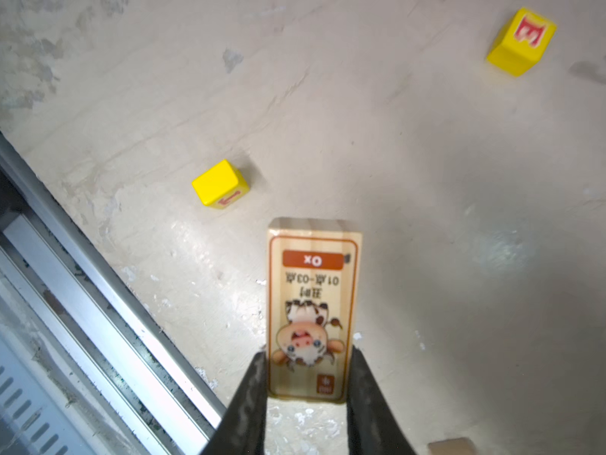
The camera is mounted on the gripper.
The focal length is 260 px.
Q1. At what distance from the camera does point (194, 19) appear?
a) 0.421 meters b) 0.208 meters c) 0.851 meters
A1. b) 0.208 meters

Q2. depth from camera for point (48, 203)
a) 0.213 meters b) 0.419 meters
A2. a) 0.213 meters

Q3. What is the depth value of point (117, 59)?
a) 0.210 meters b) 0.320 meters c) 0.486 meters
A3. a) 0.210 meters

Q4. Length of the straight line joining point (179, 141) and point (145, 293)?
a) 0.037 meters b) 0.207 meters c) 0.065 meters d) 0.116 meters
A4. d) 0.116 meters

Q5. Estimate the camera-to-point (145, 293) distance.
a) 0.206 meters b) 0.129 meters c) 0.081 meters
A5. a) 0.206 meters

